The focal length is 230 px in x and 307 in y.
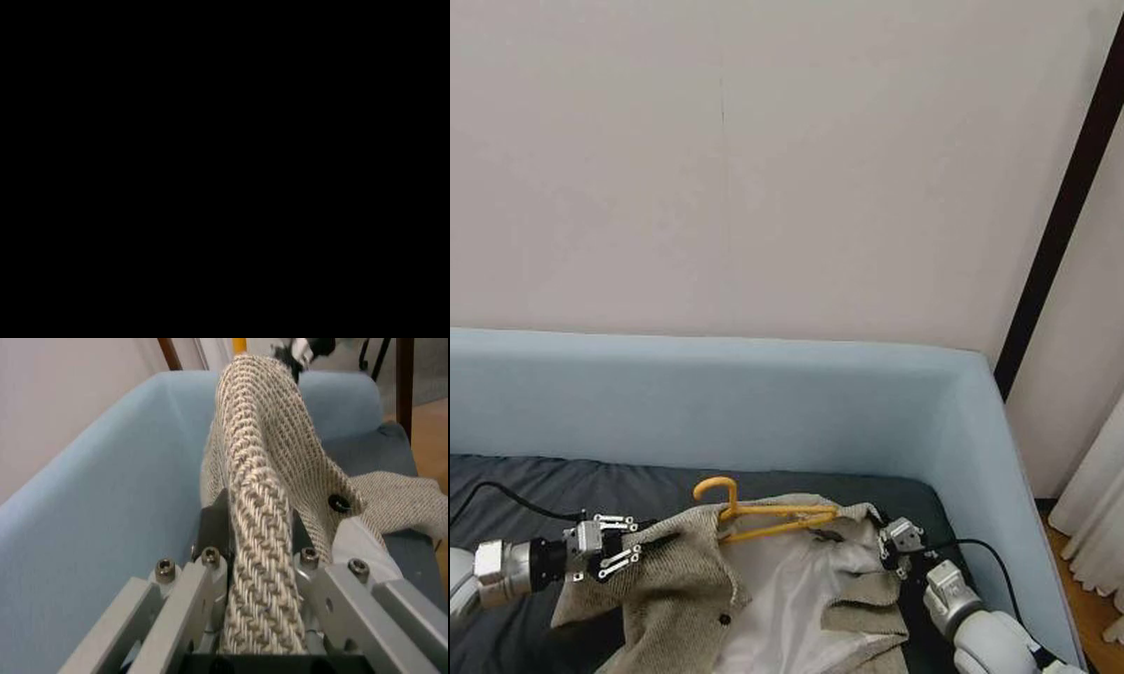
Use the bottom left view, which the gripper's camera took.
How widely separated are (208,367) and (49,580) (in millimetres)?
1072

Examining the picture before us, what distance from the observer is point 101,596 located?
52.7 centimetres

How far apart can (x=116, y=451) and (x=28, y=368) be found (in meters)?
0.263

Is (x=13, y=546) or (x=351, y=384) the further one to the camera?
(x=351, y=384)

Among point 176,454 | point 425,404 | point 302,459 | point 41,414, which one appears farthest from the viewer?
point 425,404

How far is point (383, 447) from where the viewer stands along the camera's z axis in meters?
0.580

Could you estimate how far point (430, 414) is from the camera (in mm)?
1170

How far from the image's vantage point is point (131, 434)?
0.664 metres

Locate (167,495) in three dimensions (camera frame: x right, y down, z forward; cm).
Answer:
(-17.7, -2.4, 74.0)

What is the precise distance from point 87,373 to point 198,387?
351 millimetres

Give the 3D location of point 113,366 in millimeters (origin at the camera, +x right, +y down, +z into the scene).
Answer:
(-381, -370, 803)

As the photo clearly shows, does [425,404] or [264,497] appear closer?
[264,497]

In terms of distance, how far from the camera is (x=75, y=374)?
26.97 inches

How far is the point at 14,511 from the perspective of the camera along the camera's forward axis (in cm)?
44.9

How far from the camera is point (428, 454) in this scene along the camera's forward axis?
1.050 meters

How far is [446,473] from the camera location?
95.5cm

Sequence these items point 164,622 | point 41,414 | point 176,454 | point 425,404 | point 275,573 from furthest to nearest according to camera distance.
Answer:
point 425,404, point 176,454, point 41,414, point 275,573, point 164,622

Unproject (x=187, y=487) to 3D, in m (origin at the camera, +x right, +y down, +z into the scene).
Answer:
(-0.124, -0.048, 0.828)

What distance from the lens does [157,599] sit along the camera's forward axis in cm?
8.6

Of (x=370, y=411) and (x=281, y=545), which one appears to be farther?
(x=370, y=411)

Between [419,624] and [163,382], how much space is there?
0.852 m

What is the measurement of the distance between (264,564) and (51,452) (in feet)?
2.335

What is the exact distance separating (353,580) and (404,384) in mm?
976
